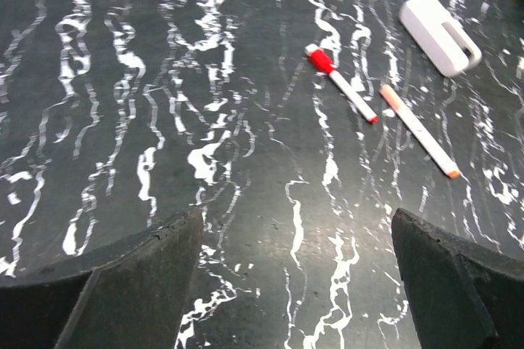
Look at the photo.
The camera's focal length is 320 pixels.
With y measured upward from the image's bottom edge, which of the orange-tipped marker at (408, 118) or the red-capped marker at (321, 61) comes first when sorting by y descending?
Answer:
The red-capped marker.
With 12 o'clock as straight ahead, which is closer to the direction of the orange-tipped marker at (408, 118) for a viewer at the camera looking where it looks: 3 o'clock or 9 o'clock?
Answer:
3 o'clock.
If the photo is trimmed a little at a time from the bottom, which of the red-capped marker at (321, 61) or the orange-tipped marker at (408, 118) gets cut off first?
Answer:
The orange-tipped marker.
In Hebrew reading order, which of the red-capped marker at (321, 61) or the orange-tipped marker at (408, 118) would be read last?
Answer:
The red-capped marker.
